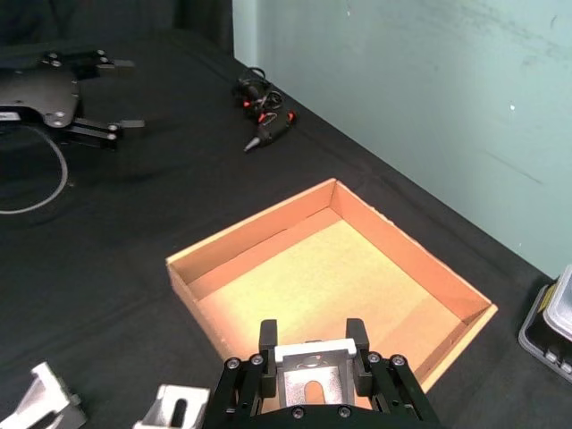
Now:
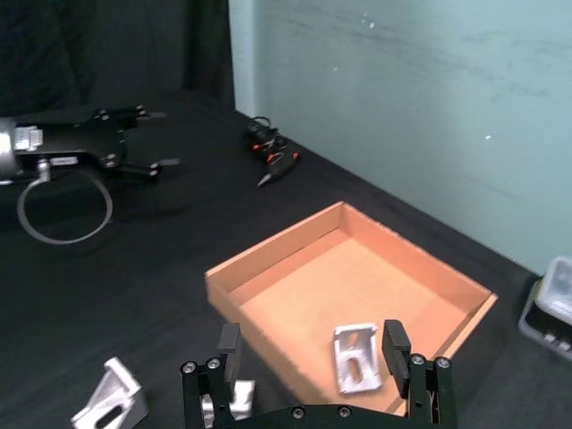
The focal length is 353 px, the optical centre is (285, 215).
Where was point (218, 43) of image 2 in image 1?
out of view
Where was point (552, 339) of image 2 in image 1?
[554, 359]
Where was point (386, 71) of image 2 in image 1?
[405, 21]
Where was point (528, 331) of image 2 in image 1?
[528, 345]
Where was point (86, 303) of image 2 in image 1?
[32, 283]
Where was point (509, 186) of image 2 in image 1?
[528, 165]
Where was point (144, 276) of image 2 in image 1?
[102, 254]
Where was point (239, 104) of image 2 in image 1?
[239, 48]
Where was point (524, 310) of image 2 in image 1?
[525, 321]
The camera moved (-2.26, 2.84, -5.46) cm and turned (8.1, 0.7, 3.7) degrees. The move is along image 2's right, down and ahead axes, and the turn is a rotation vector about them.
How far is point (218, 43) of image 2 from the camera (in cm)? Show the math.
In image 1: out of view, so can't triangulate
Estimated depth: about 94.1 cm
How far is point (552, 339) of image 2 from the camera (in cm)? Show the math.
In image 1: (554, 359)
Lens distortion: small
Corrected for the turn = (554, 359) rotated by (-8.1, -0.7, -3.7) degrees = (576, 400)
Shift in y = 400 - 339 = 61 px
Pixels from centre = 400 - 215 = 185 px
Depth = (focal length * move down - pixels from centre * move ahead) / shift = (353 * 2.84 - 185 * (-5.46)) / 61 = (1002.52 - (-1010.1)) / 61 = 2012.62 / 61 = 33.0 cm
